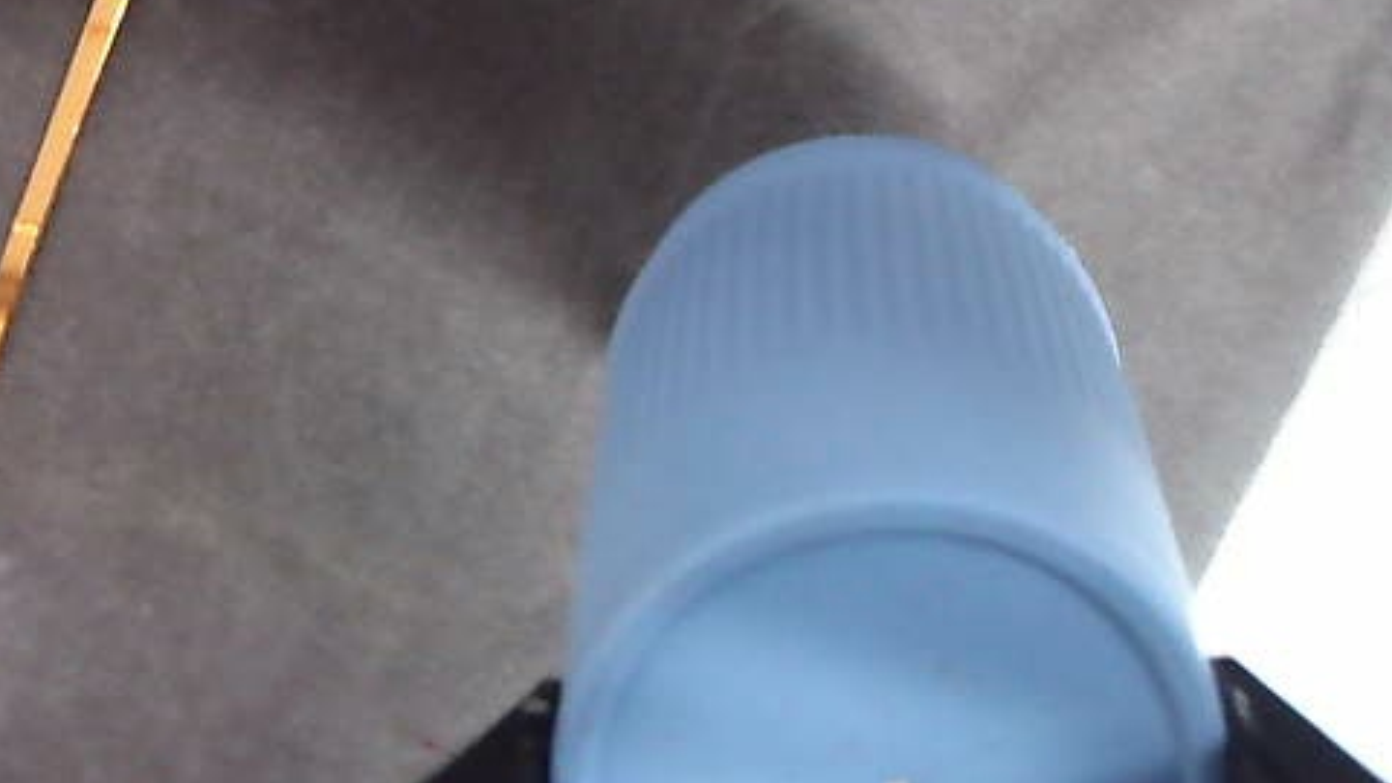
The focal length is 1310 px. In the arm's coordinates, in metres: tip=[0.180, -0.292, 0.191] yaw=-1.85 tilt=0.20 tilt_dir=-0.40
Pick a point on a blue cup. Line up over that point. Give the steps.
Blue cup: at (888, 772)
Going straight down, the gripper lands at: (905, 712)
Offset right in the picture ≈ -0.002 m
Offset up in the picture ≈ 0.001 m
Picture right, in the arm's axes = (cos(yaw), sin(yaw)) = (cos(-1.85), sin(-1.85)) = (-0.276, -0.961)
Picture up, in the arm's axes = (-sin(yaw), cos(yaw)) = (0.961, -0.276)
Move = offset right × picture right + offset up × picture up = -0.002 × (-0.276, -0.961) + 0.001 × (0.961, -0.276) = (0.002, 0.002) m
Target = tip + move = (0.180, -0.292) + (0.002, 0.002) = (0.182, -0.290) m
Distance to move = √(0.002² + 0.002²) = 0.003 m
Lined up already (within 0.02 m)? 0.003 < 0.02, so yes
